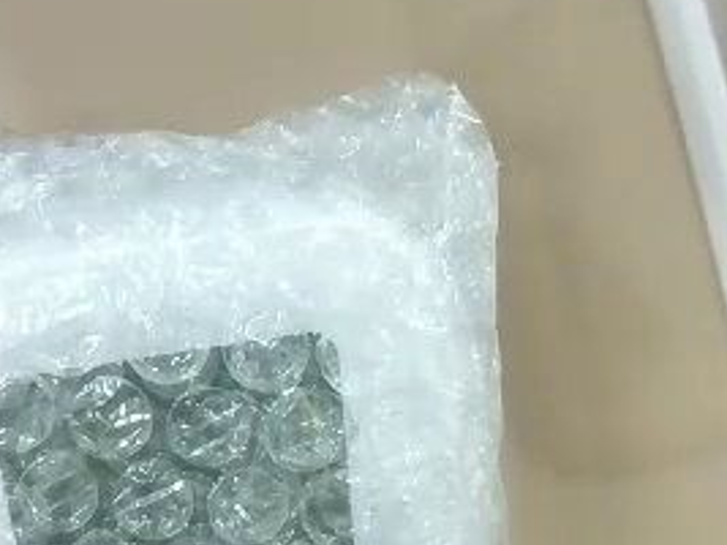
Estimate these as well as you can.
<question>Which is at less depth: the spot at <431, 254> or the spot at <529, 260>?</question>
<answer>Pretty sure it's the spot at <431, 254>.</answer>
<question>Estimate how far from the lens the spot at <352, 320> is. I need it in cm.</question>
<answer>It's about 10.4 cm away.</answer>
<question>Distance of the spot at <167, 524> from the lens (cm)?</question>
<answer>Roughly 10.2 cm.</answer>
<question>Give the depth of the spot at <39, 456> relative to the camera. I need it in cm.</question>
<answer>Approximately 9.8 cm.</answer>
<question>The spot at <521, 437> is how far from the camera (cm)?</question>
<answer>It's 49.5 cm away.</answer>
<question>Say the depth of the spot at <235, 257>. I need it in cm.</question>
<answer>The depth is 10.0 cm.</answer>
